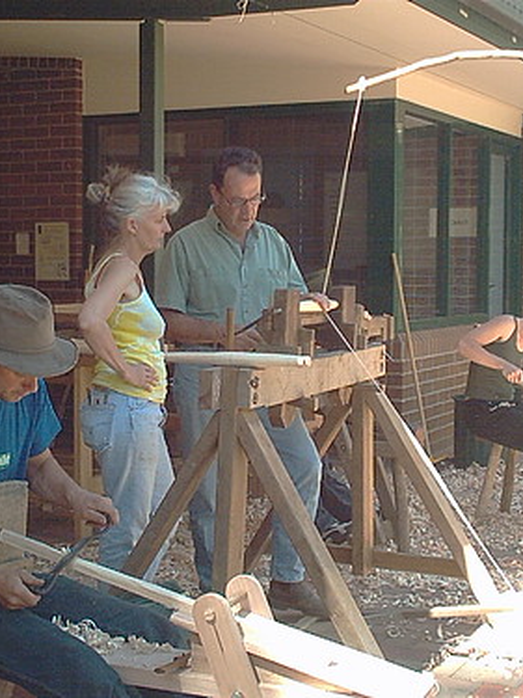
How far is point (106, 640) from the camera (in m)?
3.43
